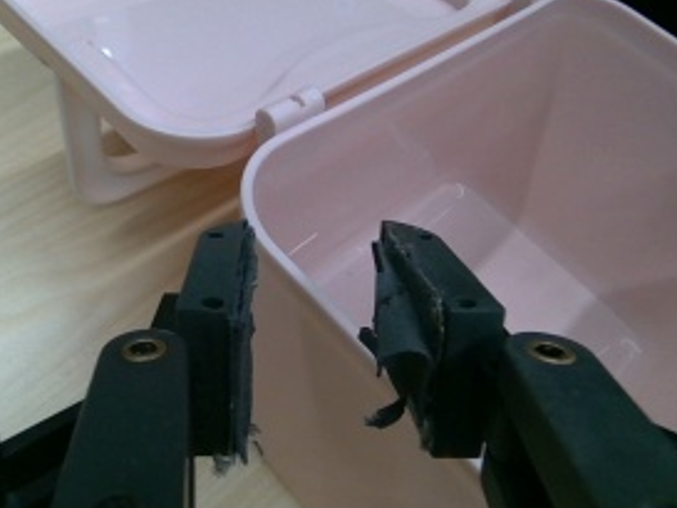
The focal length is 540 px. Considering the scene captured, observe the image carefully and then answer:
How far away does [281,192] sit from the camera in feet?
0.546

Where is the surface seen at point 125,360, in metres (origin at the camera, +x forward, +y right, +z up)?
(0.066, -0.027, -0.014)

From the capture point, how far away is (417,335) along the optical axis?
82mm

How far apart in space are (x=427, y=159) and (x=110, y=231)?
16.0 centimetres

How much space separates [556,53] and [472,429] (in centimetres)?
23.3

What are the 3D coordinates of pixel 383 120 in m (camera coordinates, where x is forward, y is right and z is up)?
(0.190, 0.015, 0.047)

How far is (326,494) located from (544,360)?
13.7 centimetres

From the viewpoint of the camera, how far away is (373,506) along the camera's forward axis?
0.529 ft

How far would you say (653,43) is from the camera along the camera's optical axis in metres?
0.245

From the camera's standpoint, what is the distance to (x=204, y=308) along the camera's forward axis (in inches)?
2.97

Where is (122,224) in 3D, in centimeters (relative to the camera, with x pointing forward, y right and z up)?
(25.7, -10.8, 1.5)

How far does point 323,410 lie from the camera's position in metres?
0.146

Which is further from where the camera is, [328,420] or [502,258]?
[502,258]

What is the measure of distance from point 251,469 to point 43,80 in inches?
9.52

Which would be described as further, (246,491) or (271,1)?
(271,1)

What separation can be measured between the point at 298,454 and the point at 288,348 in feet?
0.221

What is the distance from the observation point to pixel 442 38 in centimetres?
21.8

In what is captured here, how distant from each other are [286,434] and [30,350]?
116 mm

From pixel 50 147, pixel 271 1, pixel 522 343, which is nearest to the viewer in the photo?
pixel 522 343

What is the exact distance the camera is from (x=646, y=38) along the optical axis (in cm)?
24.6

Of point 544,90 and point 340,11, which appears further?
point 544,90

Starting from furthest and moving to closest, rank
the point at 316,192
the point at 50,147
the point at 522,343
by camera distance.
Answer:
the point at 50,147
the point at 316,192
the point at 522,343

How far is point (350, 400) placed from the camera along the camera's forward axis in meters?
0.122
